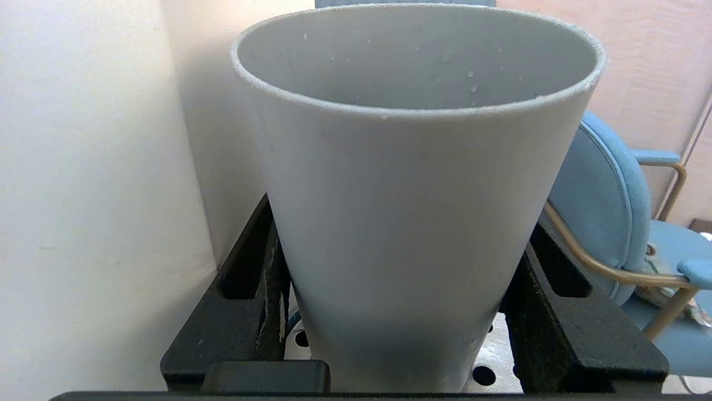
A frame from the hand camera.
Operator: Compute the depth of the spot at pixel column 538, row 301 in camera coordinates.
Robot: Around 8.0 centimeters.
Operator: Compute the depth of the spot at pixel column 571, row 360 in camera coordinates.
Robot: Around 6.6 centimeters.
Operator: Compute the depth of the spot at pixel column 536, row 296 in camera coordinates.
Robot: Around 8.1 centimeters.
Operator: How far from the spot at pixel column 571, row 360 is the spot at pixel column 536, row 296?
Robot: 1.7 centimeters
